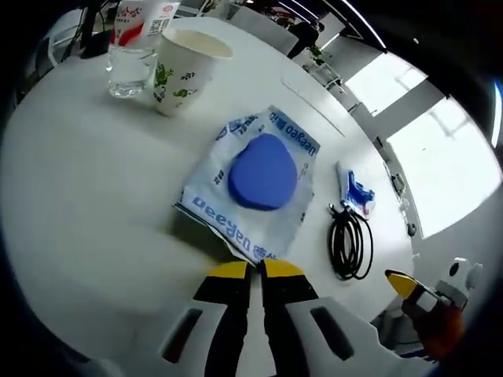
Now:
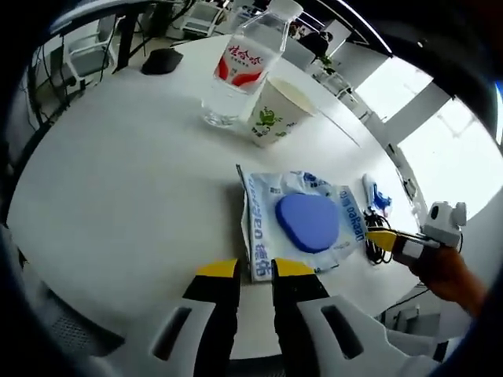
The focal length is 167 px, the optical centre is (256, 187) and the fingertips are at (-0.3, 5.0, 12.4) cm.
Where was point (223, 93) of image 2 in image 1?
[116, 58]
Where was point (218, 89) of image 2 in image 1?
[112, 55]
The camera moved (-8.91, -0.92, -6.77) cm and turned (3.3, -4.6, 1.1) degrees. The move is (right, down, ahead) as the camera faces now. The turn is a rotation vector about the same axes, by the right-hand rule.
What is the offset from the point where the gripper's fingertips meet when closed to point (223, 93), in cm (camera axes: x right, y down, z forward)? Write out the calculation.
Same point in image 1: (116, 58)
Lens distortion: too large to triangulate
Depth ≈ 15.5 cm
Right of the camera ≈ -3.5 cm
Down from the camera ≈ -10.1 cm
Offset = (right, down, depth) - fingertips = (-3.5, -10.1, 15.5) - (-0.3, 5.0, 12.4) = (-3.2, -15.1, 3.1) cm
Is that point where the fingertips would close? no
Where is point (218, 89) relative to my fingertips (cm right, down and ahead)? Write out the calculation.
Same point in image 1: (112, 55)
Lens distortion: too large to triangulate
Depth ≈ 15.2 cm
Right of the camera ≈ -4.0 cm
Down from the camera ≈ -10.5 cm
Offset = (right, down, depth) - fingertips = (-4.0, -10.5, 15.2) - (-0.3, 5.0, 12.4) = (-3.7, -15.5, 2.8) cm
Is that point where the fingertips would close? no
